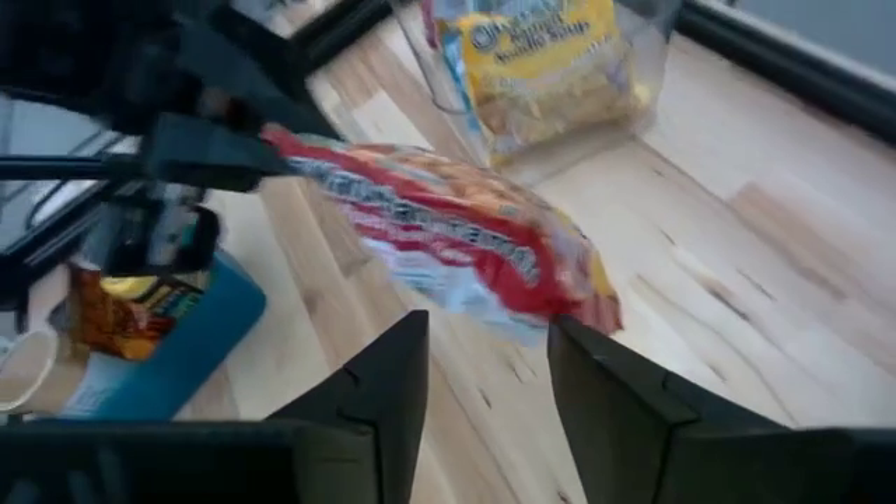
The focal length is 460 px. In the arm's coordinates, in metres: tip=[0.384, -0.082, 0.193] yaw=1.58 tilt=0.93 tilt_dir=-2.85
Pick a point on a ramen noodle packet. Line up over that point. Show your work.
Ramen noodle packet: pixel (468, 237)
Going straight down, the gripper lands at: (584, 442)
Offset right in the picture ≈ -0.008 m
Offset up in the picture ≈ 0.033 m
Picture right, in the arm's axes = (cos(yaw), sin(yaw)) = (cos(1.58), sin(1.58)) = (-0.009, 1.000)
Picture up, in the arm's axes = (-sin(yaw), cos(yaw)) = (-1.000, -0.009)
Move = offset right × picture right + offset up × picture up = -0.008 × (-0.009, 1.000) + 0.033 × (-1.000, -0.009) = (-0.033, -0.008) m
New position = tip + move = (0.384, -0.082) + (-0.033, -0.008) = (0.351, -0.090) m
Distance to move = √((-0.033)² + (-0.008)²) = 0.034 m
Already lined up (within 0.02 m)? 0.034 ≥ 0.02, so no
